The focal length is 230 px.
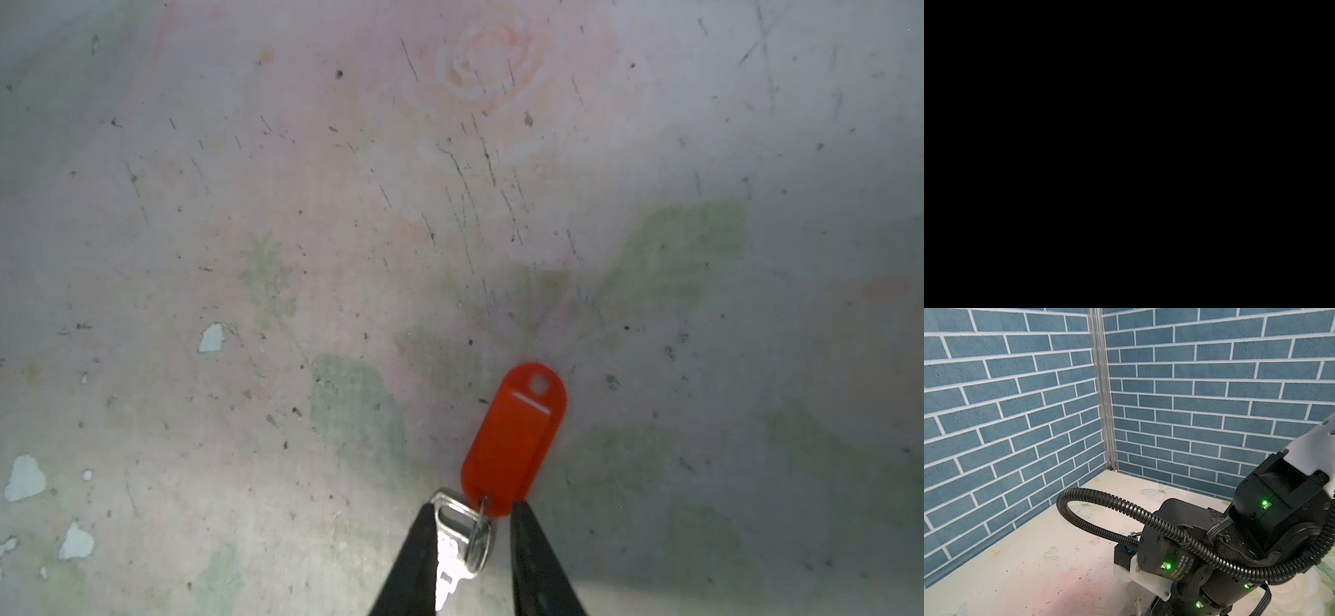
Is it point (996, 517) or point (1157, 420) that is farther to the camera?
point (1157, 420)

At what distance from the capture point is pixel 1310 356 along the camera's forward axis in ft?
1.670

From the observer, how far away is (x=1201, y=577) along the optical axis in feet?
0.582

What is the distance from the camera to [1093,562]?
49.6 centimetres

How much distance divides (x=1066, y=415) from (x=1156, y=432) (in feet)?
0.971

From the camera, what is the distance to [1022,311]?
0.598 metres

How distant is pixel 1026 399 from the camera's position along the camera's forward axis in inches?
24.95

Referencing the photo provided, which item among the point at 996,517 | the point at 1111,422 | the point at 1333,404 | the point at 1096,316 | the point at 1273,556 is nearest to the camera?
the point at 1273,556

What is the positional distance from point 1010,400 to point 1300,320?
0.664 m

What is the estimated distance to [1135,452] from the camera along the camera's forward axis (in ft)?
2.917

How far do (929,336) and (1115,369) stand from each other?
0.473 metres

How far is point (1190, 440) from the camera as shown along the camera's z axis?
739mm

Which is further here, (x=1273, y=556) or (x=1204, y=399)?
(x=1204, y=399)

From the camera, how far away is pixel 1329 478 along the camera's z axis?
163 millimetres

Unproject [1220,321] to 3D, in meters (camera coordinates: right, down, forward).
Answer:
(0.218, -0.308, 0.587)

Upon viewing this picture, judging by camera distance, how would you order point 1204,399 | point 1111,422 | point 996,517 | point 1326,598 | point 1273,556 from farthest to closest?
point 1111,422 → point 1204,399 → point 996,517 → point 1326,598 → point 1273,556

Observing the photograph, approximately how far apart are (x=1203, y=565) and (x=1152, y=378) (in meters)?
0.648

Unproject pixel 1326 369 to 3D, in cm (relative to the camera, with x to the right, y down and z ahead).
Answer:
(41.6, -18.0, 49.8)

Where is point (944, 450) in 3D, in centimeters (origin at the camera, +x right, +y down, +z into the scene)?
(-38.0, -1.9, 49.8)

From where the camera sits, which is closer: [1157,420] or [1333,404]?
[1333,404]

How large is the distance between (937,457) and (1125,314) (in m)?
0.589

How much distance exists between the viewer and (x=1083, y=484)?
80.1cm

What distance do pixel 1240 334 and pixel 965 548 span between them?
2.644 feet
